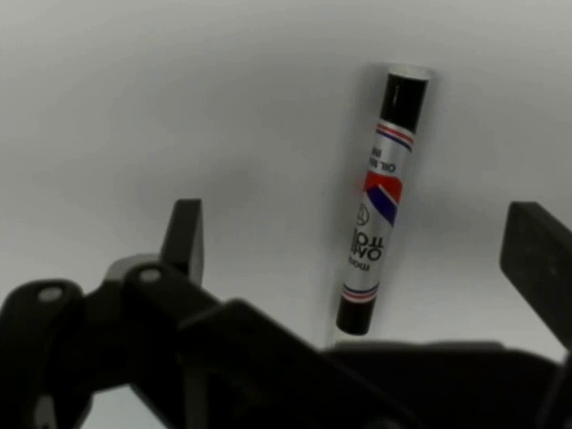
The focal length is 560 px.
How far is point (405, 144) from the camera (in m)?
0.227
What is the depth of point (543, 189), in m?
0.242
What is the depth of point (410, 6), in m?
0.226
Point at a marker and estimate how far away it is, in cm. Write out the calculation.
Location: (407, 76)
Edges: (347, 337), (410, 66)
Size in the image = √((410 - 347)² + (337 - 66)²) = 278 px
Real size ≈ 12.1 cm
Depth = focal length · real size / size in the image = 560 · 12.1 / 278 = 24.4 cm
